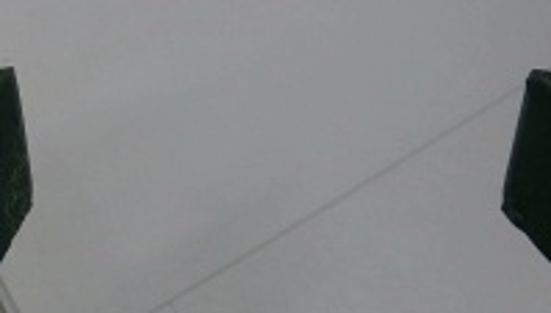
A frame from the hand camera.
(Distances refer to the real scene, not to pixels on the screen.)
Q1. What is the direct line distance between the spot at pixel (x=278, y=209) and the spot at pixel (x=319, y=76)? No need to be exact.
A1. about 3 inches

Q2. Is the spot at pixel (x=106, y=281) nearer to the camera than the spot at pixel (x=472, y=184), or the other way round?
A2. the spot at pixel (x=106, y=281)

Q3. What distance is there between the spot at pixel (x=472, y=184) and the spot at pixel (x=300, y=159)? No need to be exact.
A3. about 3 inches

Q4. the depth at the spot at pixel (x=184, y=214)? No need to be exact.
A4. about 9 inches

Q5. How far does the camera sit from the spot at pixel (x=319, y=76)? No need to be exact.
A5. about 11 inches

